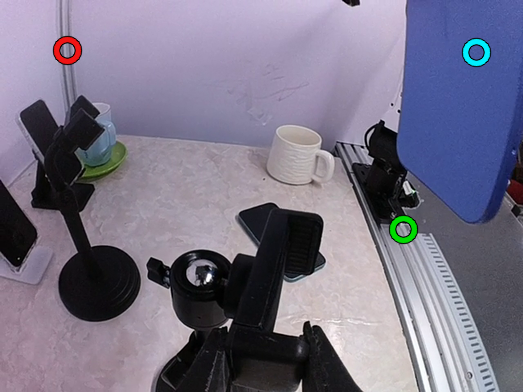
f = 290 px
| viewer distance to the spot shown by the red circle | 55 cm |
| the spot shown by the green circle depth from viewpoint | 48 cm |
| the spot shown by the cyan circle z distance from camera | 7 cm |
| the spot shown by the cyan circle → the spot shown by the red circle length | 81 cm |
